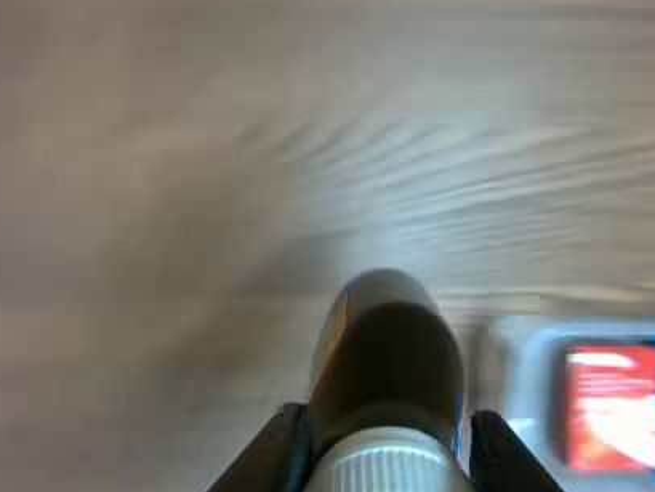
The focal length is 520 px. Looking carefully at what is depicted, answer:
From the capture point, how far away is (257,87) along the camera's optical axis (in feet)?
1.20

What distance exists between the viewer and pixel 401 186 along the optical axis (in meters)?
0.37

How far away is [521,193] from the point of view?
0.37m

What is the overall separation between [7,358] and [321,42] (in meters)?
0.30

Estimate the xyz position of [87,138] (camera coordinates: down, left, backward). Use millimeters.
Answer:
(-72, 158, -366)

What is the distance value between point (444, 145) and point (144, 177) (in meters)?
0.21

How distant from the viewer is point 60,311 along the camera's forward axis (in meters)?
0.37

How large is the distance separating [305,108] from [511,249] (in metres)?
0.18

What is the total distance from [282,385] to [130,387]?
0.10 metres

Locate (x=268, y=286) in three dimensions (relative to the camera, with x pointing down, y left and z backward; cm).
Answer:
(2.8, 4.0, -37.1)

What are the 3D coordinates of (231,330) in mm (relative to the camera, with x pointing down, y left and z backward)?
(59, 65, -373)

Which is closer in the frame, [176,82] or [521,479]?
[521,479]

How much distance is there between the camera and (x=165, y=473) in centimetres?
37.6

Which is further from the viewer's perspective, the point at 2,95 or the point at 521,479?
the point at 2,95

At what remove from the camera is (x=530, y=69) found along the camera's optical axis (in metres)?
0.37

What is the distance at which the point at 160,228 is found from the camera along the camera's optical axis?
36.9cm

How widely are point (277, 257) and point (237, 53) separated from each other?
0.14 m

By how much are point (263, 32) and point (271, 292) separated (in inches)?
7.05

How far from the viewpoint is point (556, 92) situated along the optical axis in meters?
0.37

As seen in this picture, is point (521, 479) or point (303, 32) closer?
point (521, 479)

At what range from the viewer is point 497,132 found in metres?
0.37
